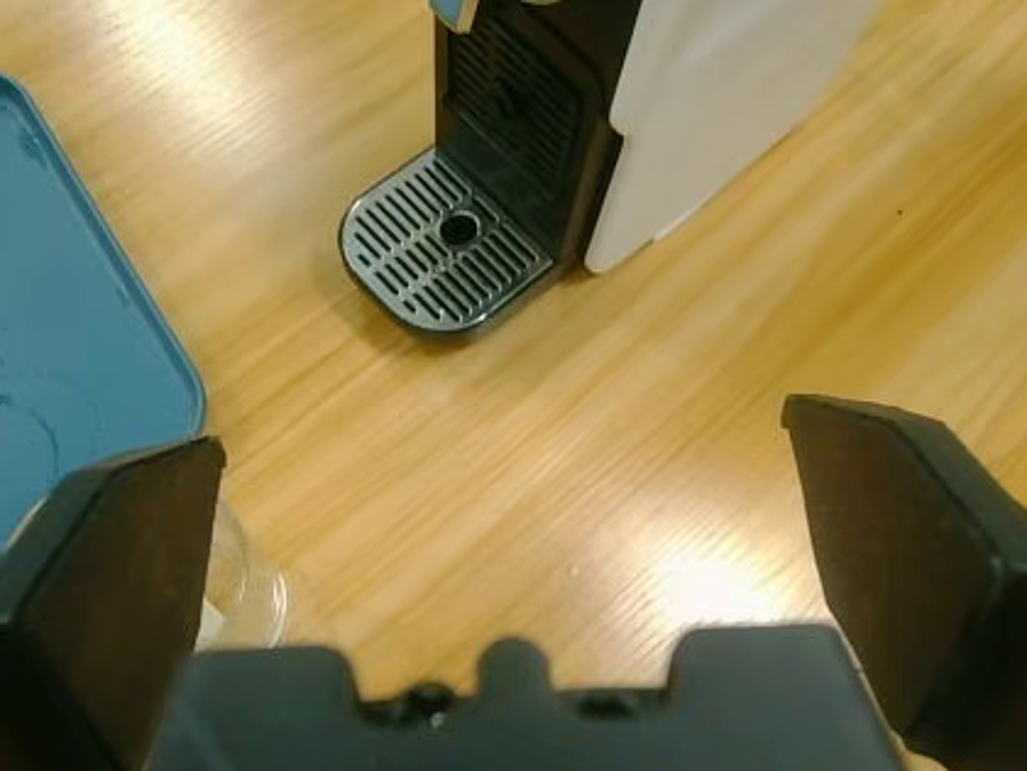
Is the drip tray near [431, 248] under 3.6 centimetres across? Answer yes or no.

no

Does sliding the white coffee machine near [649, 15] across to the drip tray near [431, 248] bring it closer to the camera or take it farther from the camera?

farther

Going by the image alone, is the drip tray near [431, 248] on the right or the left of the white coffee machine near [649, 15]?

left

